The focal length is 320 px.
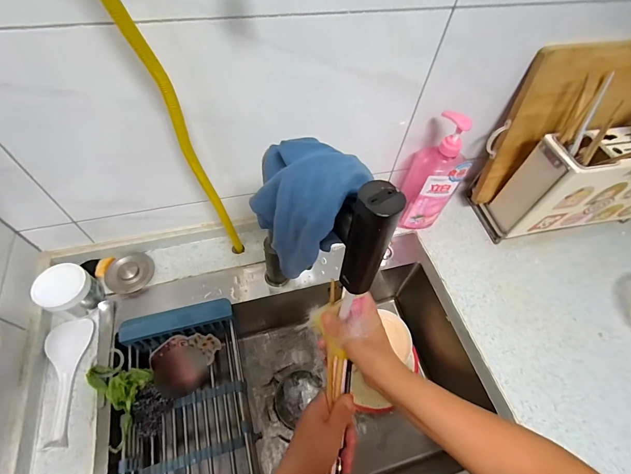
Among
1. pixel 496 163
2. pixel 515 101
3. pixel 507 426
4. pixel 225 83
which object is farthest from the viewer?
pixel 496 163

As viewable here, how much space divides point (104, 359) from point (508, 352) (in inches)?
28.04

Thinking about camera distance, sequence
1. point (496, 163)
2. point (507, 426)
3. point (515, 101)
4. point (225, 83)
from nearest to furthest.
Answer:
point (507, 426) < point (225, 83) < point (515, 101) < point (496, 163)

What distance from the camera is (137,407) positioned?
0.510 metres

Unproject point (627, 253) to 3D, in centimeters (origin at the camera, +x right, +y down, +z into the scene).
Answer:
(72.1, 3.8, 73.6)

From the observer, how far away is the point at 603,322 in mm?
641

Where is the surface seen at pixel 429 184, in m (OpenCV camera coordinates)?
(0.216, -0.100, 0.605)

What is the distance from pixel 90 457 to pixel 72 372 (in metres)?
0.131

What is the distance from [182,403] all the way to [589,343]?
77.4 centimetres

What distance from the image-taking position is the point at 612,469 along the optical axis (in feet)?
1.638

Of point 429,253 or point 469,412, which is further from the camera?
point 429,253

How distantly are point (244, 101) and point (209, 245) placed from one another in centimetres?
31.7

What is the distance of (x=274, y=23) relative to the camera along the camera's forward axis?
37.9 centimetres

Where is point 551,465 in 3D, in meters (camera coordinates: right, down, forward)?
(0.221, 0.213, 0.297)

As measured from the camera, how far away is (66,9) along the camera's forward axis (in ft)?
1.285

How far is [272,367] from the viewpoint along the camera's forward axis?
0.735 meters

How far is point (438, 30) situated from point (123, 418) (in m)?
0.742

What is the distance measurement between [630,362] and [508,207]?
357 millimetres

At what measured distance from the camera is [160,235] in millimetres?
628

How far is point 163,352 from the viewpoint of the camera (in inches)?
23.01

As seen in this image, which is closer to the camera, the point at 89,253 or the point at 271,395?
the point at 89,253

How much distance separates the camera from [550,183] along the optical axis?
22.58 inches

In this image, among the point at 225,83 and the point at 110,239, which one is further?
the point at 110,239
